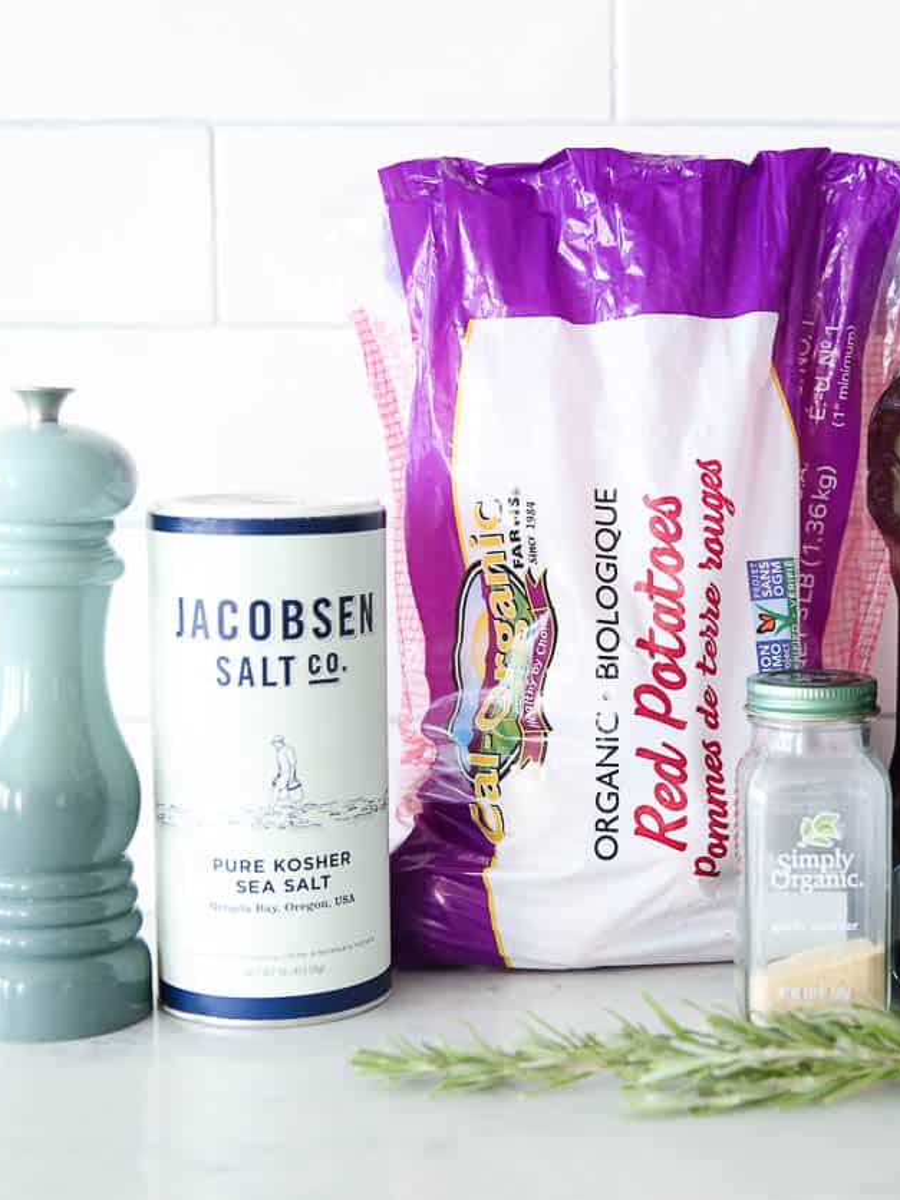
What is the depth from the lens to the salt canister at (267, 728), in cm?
71.2
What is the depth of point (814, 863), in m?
0.700
